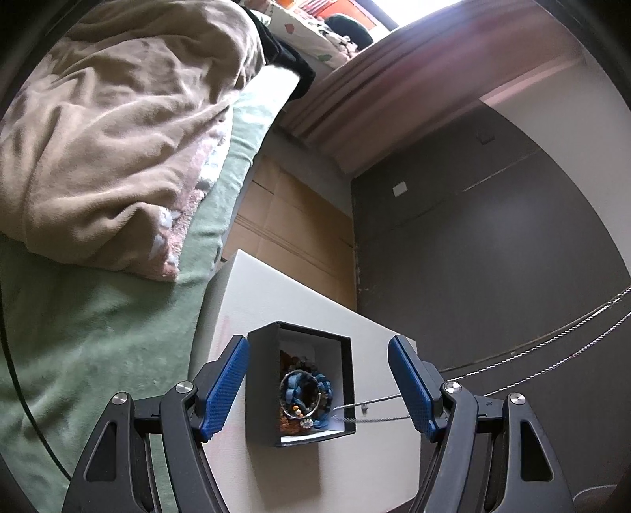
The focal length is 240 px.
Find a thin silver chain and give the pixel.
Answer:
[553, 367]

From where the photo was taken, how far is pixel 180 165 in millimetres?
230

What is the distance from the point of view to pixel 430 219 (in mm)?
1036

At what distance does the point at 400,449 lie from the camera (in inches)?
13.29

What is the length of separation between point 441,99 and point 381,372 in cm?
149.5

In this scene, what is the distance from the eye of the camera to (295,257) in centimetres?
99.7

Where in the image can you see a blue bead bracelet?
(316,388)

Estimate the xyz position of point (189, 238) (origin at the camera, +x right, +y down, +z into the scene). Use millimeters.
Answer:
(-143, -40, 243)

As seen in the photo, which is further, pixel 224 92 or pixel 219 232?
pixel 224 92

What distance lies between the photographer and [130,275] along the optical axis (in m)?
0.177

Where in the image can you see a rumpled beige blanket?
[118,130]

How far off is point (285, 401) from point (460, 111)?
5.500 feet

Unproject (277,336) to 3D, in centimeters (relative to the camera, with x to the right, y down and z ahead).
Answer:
(-3.5, 5.4, 20.5)

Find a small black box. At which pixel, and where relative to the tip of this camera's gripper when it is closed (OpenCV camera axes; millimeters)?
[258, 379], offset (-54, 61, 74)

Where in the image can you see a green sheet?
(99, 323)

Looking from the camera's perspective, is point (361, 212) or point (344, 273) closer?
point (344, 273)

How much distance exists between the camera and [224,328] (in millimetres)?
229

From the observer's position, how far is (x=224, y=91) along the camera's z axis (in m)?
0.308

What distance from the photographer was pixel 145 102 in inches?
6.48

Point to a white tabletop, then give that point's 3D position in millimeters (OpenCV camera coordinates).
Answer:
[276, 292], at (-51, 22, 298)

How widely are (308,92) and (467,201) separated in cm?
101.3

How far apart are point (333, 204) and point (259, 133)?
3.271 feet
